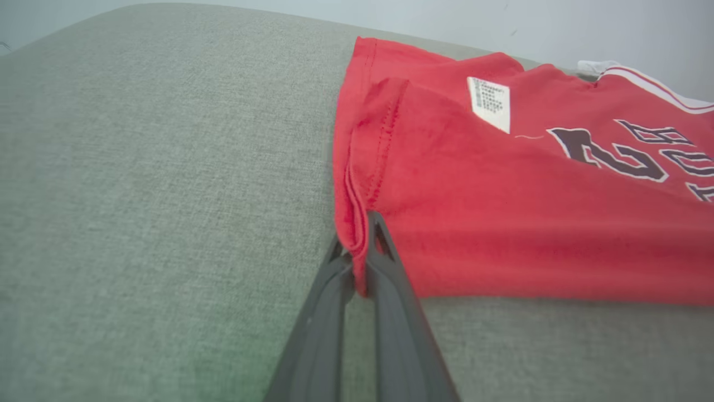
How far does the camera sit from the point at [602, 111]?
Options: 58.6 cm | 21.5 cm | 96.6 cm | 35.5 cm
21.5 cm
Kindly provide the distance between the point at [82, 42] and the point at [602, 111].
Options: 44.6 cm | 65.1 cm
44.6 cm
Quick one: depth of the point at [63, 248]?
Options: 16.8 cm | 27.1 cm | 10.5 cm
10.5 cm
Could you check which is nearer to the camera, the point at [336, 51] or the point at [579, 387]?
Options: the point at [579, 387] | the point at [336, 51]
the point at [579, 387]
